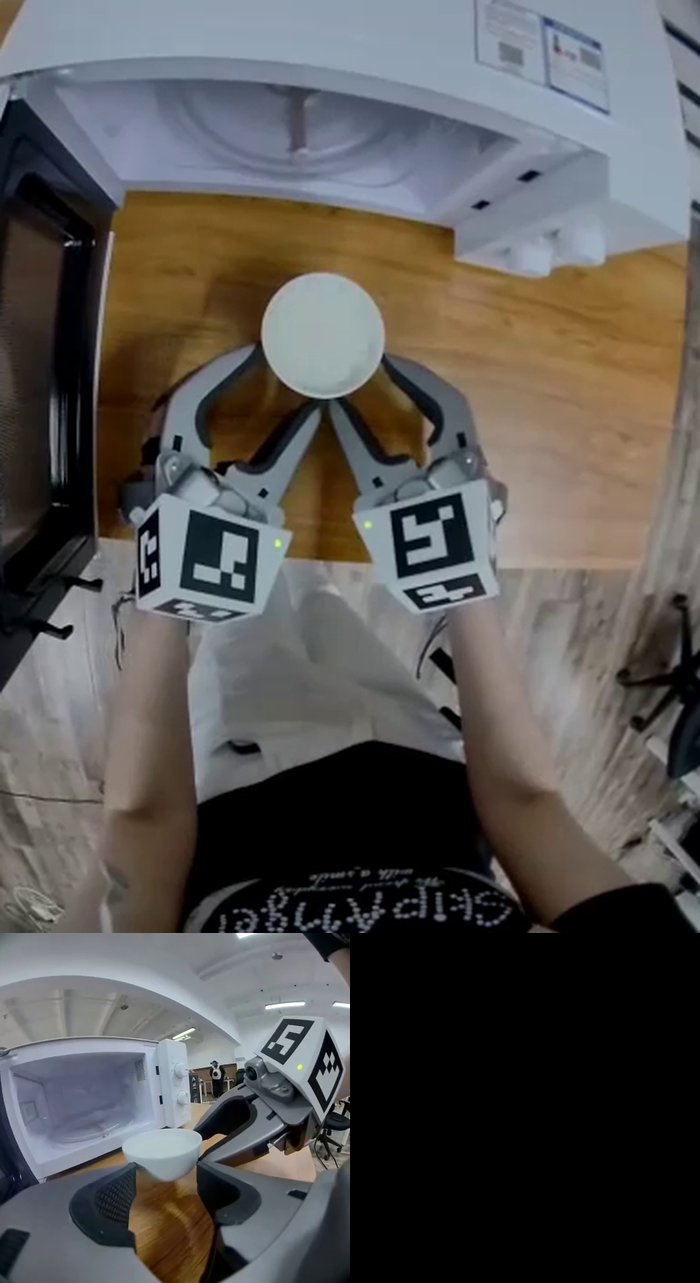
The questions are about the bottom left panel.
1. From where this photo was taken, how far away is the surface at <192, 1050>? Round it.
Roughly 495cm.
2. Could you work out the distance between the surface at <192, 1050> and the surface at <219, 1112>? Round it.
Roughly 558cm.
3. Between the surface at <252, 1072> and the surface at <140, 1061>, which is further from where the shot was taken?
The surface at <140, 1061>.
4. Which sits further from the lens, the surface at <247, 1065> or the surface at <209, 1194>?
The surface at <247, 1065>.
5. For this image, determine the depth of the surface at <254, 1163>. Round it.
Roughly 17cm.
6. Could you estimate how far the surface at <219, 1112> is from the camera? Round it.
Roughly 16cm.
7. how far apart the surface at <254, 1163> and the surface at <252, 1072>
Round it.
Roughly 16cm.
